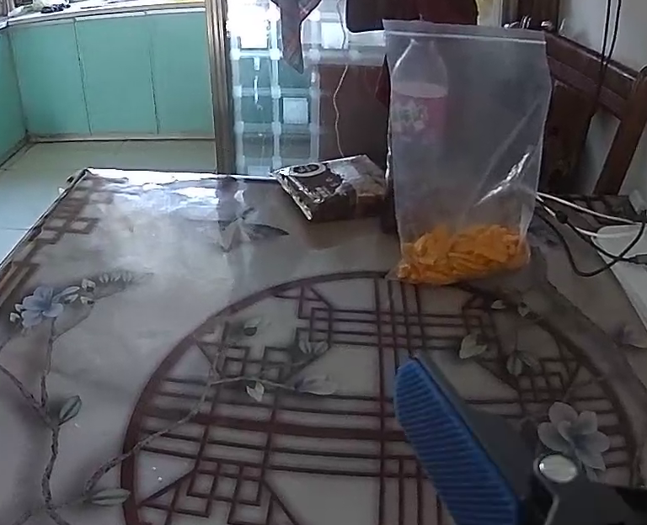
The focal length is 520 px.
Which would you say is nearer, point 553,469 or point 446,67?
point 553,469

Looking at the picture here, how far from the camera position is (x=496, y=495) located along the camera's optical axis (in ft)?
0.270

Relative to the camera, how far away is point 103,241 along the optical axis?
0.583 meters

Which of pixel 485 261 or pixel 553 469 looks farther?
pixel 485 261

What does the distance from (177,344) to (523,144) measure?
16.19 inches

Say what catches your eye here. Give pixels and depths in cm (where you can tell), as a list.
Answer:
- clear zip bag [468,159]
- dark packet [334,188]: 64.9 cm
- table [106,361]: 43.3 cm

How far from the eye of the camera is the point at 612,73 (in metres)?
0.727

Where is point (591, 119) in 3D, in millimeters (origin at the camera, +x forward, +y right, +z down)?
(839, 509, -238)

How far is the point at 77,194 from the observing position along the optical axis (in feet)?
2.206

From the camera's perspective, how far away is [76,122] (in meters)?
2.609

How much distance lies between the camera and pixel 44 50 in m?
2.333

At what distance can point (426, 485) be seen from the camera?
361mm

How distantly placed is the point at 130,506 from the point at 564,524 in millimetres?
332

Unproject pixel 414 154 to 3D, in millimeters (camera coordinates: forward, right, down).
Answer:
(507, 93, -105)

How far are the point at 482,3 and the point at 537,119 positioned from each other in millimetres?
723

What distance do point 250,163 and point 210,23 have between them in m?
0.379

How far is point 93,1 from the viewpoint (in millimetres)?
2401

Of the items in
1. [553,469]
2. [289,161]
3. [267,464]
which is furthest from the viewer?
[289,161]
